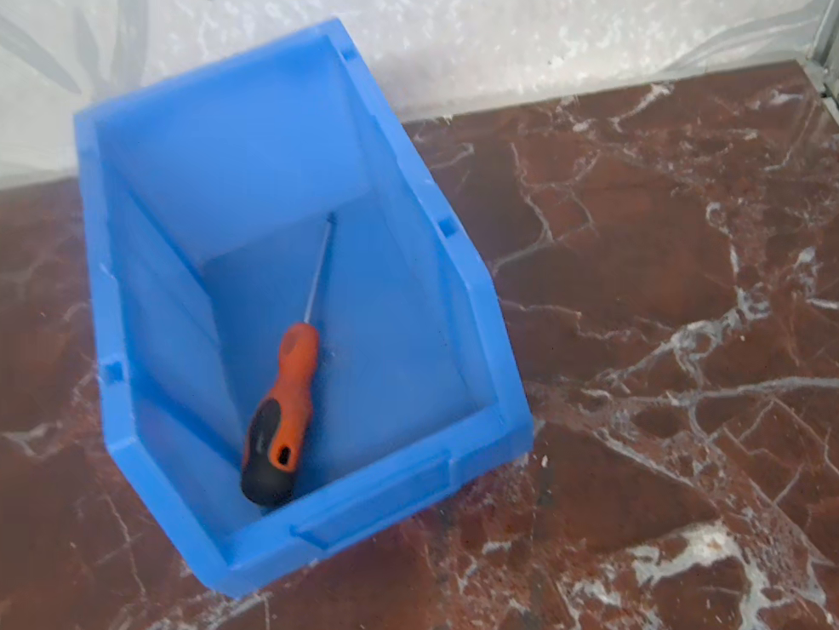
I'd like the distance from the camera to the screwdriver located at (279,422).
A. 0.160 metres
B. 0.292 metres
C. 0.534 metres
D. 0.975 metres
B
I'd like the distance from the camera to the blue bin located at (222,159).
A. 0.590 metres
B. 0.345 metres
B
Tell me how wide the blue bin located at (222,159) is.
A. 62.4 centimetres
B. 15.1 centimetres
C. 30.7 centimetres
B
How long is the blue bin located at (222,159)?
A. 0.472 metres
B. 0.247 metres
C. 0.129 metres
B
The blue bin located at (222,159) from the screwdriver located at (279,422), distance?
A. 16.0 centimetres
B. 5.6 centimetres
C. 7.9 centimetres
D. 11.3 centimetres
A
